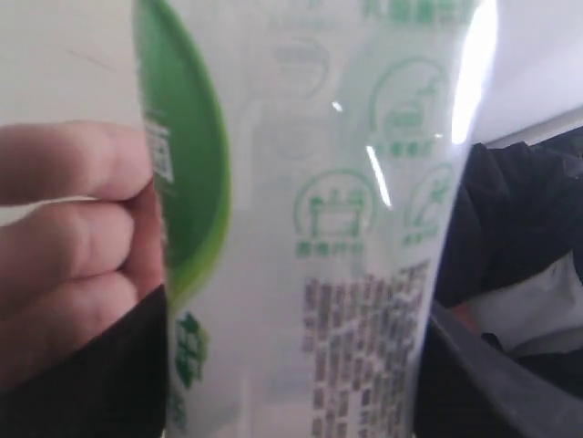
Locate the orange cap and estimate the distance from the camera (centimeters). The camera can't see the orange cap from here.
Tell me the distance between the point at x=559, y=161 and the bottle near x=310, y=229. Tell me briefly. Roughly 58.0 centimeters in a straight line.
